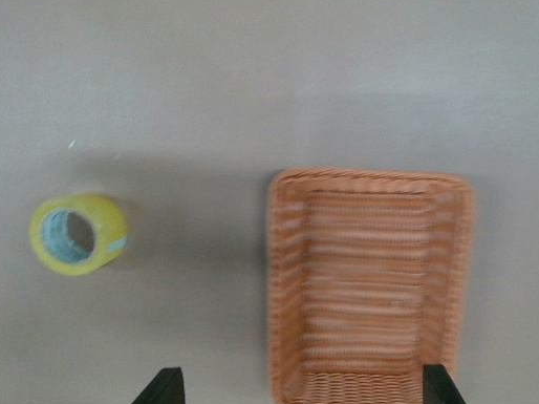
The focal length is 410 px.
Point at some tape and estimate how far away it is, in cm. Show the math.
Position in the image: (78, 231)
Opposite edges: (72, 195), (84, 272)
Size in the image = √((84 − 72)² + (272 − 195)²) = 78 px
True size ≈ 10.7 cm
Depth = focal length × true size ÷ size in the image = 410 × 10.7 ÷ 78 = 56.2 cm
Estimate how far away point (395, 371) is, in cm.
60.4
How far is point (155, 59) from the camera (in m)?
0.529
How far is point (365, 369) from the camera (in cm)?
60.6
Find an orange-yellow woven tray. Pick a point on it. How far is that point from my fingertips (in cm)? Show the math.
Where the fingertips would meet: pixel (303, 373), depth ≈ 16.4 cm
Orange-yellow woven tray: pixel (368, 245), depth ≈ 56.2 cm
Forward = object depth − fingertip depth = 56.2 − 16.4 = 39.8 cm
Right of the fingertips ≈ 6.3 cm
Down from the fingertips ≈ -3.2 cm
Distance = √(forward² + right² + down²) = √(39.8² + 6.3² + (-3.2)²) = 40.4 cm
